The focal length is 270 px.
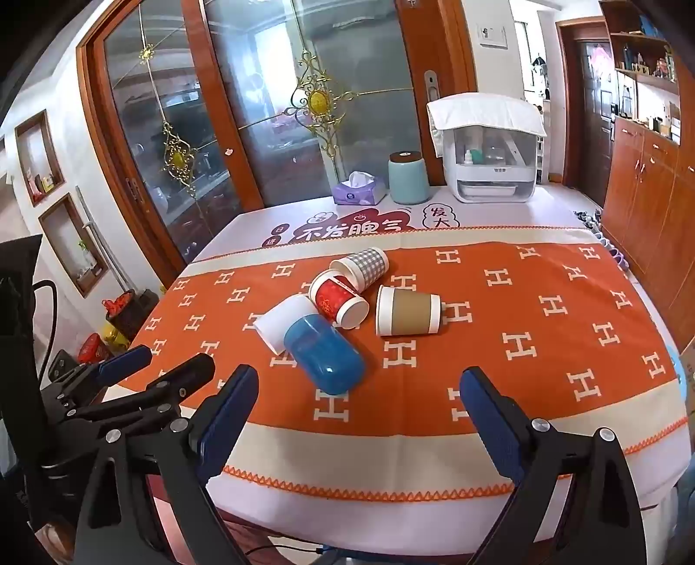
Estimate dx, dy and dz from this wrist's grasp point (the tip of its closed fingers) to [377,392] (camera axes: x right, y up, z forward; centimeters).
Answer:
(2.4, -8.7, 20.1)

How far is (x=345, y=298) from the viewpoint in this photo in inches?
15.35

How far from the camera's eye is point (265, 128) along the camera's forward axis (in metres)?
0.753

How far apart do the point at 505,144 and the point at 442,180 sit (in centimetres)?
27.3

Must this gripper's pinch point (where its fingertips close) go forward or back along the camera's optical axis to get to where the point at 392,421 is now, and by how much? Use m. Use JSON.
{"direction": "forward", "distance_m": 0.166}

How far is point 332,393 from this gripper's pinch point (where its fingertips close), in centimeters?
21.2

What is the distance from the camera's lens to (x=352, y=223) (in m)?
0.690

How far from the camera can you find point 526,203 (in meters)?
0.626

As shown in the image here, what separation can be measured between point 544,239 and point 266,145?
90.7cm

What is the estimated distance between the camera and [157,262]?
1196 mm

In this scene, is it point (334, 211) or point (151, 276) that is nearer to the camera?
point (334, 211)

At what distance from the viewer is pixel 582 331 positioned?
310 millimetres

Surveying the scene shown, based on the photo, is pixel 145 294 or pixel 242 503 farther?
pixel 145 294

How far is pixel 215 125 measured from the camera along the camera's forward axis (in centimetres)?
71.0

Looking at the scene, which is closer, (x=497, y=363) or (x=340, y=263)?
(x=497, y=363)

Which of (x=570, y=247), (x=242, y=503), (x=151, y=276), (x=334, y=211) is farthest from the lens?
(x=151, y=276)

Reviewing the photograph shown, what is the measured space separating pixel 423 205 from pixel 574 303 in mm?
480

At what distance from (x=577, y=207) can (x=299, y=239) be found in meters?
3.084

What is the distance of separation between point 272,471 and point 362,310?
0.866 ft

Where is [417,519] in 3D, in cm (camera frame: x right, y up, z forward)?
(6.2, -23.3, 20.1)

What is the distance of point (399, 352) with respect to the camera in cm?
36.8

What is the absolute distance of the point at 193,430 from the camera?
0.069 meters

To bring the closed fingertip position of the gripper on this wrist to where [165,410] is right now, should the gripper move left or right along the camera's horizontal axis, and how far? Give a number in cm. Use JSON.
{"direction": "left", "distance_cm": 8.5}

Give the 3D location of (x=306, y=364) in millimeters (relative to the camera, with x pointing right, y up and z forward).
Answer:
(-66, -87, 332)

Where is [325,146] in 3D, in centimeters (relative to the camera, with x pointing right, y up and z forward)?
(-11.3, 51.1, 79.7)

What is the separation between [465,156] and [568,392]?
0.587 metres

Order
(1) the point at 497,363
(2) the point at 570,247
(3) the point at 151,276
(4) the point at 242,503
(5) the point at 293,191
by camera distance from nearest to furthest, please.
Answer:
(4) the point at 242,503, (1) the point at 497,363, (2) the point at 570,247, (5) the point at 293,191, (3) the point at 151,276
